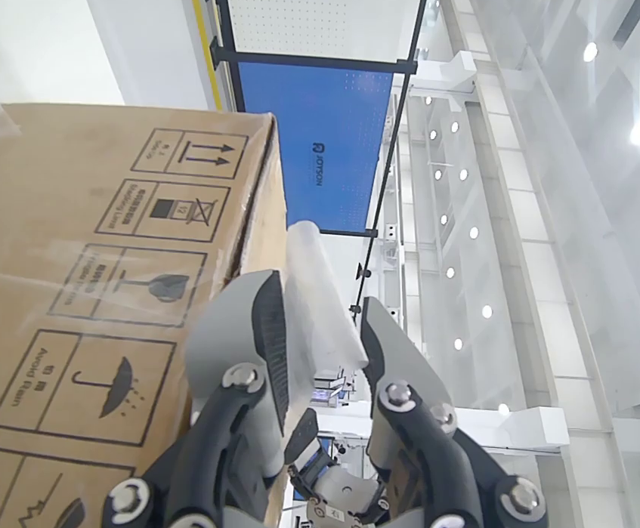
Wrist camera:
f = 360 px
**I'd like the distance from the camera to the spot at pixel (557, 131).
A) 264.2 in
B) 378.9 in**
B

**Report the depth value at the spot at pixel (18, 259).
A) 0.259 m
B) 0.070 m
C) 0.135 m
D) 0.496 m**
C

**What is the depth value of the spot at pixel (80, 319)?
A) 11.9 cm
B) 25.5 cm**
A

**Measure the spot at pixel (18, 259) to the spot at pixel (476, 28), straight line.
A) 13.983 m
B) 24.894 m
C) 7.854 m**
A

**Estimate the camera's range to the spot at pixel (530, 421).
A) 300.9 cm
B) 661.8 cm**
B

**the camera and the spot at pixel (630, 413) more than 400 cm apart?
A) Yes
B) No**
A

